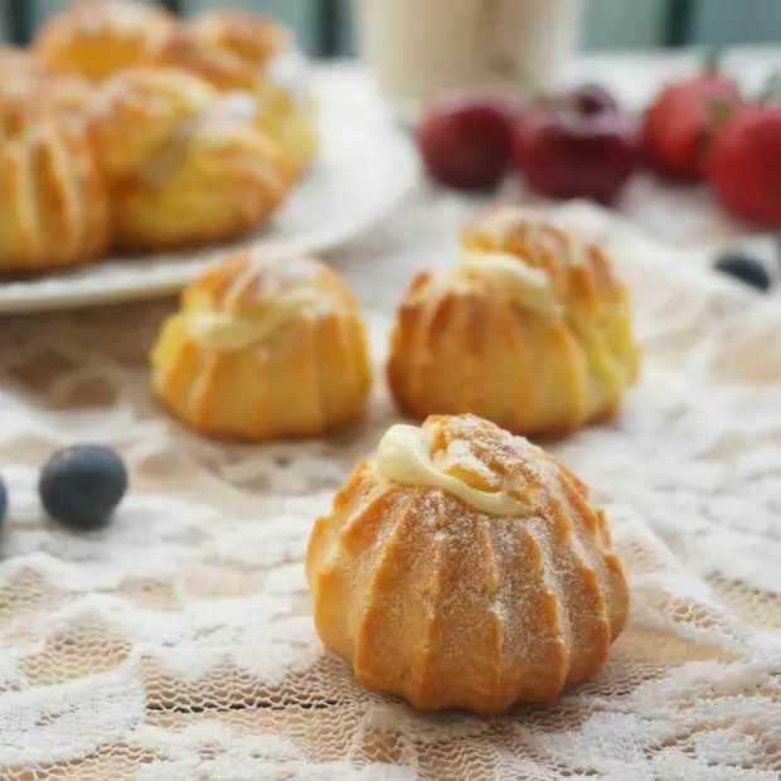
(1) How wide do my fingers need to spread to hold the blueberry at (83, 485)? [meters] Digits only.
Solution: 0.015
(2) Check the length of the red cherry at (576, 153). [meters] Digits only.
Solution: 0.030
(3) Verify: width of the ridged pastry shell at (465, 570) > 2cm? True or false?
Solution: true
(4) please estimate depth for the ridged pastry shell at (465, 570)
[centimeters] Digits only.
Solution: 26.4
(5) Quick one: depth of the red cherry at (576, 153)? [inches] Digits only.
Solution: 17.8
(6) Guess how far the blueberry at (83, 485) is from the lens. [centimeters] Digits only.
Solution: 30.4
